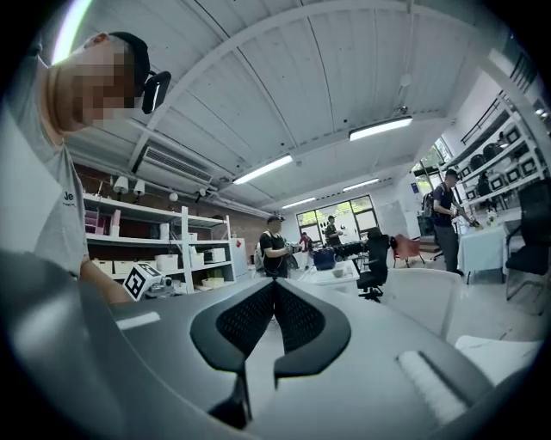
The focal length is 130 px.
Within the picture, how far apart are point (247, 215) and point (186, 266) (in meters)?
3.10

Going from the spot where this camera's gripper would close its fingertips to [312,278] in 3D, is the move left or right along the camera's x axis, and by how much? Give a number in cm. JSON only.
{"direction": "right", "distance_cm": 37.6}

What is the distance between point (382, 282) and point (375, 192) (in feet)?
14.34

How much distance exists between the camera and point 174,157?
1643mm

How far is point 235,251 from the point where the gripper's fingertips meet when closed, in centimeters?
288.6

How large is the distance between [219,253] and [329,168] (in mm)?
3332

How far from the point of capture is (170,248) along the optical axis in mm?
1902

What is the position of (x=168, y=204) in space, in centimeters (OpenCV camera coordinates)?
(-219.1, -18.6, 217.2)

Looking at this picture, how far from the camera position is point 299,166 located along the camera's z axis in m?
2.93

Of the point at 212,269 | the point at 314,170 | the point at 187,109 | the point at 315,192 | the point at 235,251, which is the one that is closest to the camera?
the point at 187,109

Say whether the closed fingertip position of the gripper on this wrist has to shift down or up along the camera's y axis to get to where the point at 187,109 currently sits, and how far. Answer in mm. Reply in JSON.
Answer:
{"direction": "up", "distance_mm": 1390}

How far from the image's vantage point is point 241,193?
383.3cm

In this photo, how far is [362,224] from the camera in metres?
4.57

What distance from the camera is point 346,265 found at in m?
1.39

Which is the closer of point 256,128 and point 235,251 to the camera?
point 256,128

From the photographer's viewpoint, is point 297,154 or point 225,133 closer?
point 225,133

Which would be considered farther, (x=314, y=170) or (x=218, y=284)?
(x=314, y=170)

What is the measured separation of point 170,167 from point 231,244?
187.5 centimetres

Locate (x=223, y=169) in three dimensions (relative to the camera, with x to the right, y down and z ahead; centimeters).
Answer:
(-106.3, -89.3, 241.3)

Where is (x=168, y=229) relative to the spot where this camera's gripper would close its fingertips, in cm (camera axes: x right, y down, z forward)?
(-162.4, 17.2, 150.6)

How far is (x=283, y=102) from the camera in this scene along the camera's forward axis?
4.623ft

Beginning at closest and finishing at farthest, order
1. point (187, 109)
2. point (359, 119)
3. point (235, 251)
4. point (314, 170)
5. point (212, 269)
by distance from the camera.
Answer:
point (187, 109)
point (359, 119)
point (212, 269)
point (235, 251)
point (314, 170)

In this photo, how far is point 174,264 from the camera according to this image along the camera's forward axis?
4.943 ft

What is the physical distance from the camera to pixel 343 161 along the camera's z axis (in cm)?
298.1

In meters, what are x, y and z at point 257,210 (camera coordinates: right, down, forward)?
(-0.656, -0.144, 4.510)

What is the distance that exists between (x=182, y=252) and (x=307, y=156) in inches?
116.48

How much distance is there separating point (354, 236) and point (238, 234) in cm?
429.5
